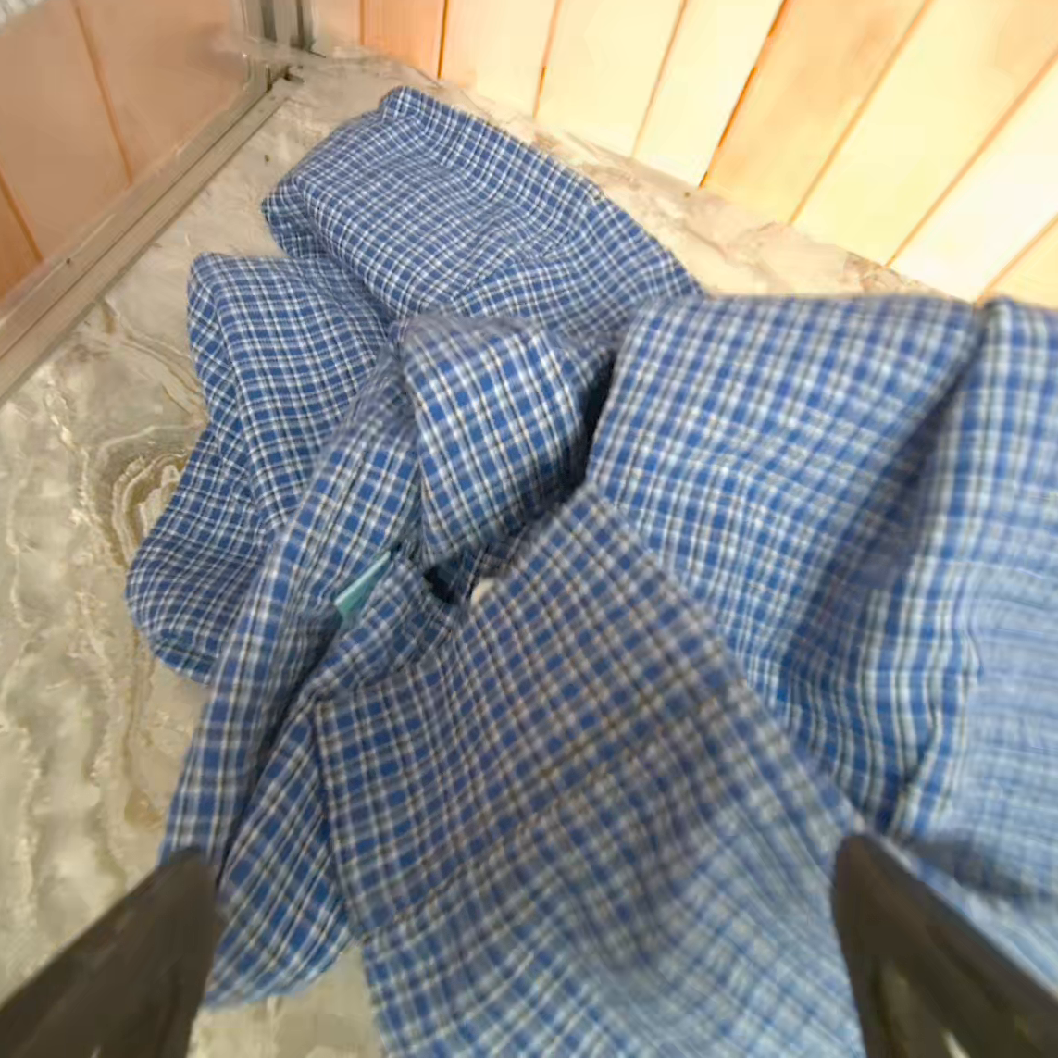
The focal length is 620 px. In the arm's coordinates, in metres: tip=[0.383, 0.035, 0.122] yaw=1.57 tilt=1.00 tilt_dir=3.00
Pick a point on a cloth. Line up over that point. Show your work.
Cloth: pixel (832, 531)
Spot straight below the gripper: (472, 882)
Error right in the image ~ 0.085 m
Error up in the image ~ 0.072 m
Image right, in the arm's axes = (cos(yaw), sin(yaw)) = (cos(1.57), sin(1.57)) = (0.001, 1.000)
Image up, in the arm's axes = (-sin(yaw), cos(yaw)) = (-1.000, 0.001)
Move = error right * image right + error up * image up = 0.085 * (0.001, 1.000) + 0.072 * (-1.000, 0.001) = (-0.072, 0.085) m
New position = tip + move = (0.383, 0.035) + (-0.072, 0.085) = (0.311, 0.120) m
Length of the move = sqrt((-0.072)**2 + 0.085**2) = 0.111 m
Already lined up (within 0.02 m)? 0.111 >= 0.02, so no
